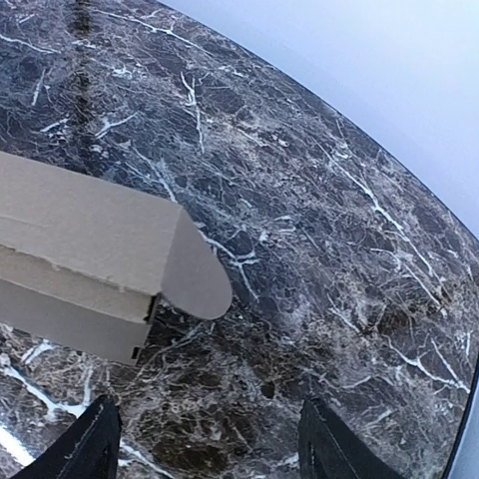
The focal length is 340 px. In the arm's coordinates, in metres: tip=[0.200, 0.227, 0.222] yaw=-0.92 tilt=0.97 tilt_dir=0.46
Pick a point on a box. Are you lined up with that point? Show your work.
Box: pixel (66, 256)
Where the gripper would land if lowered vertically: (146, 409)
Gap right in the image ≈ -0.050 m
Gap up in the image ≈ 0.051 m
Image right, in the arm's axes = (cos(yaw), sin(yaw)) = (cos(-0.92), sin(-0.92)) = (0.606, -0.796)
Image up, in the arm's axes = (-sin(yaw), cos(yaw)) = (0.796, 0.606)
Move = gap right × image right + gap up × image up = -0.050 × (0.606, -0.796) + 0.051 × (0.796, 0.606) = (0.010, 0.071) m
New position = tip + move = (0.200, 0.227) + (0.010, 0.071) = (0.210, 0.298) m
Length of the move = √(0.010² + 0.071²) = 0.072 m
Lined up (within 0.02 m)? 0.072 ≥ 0.02, so no
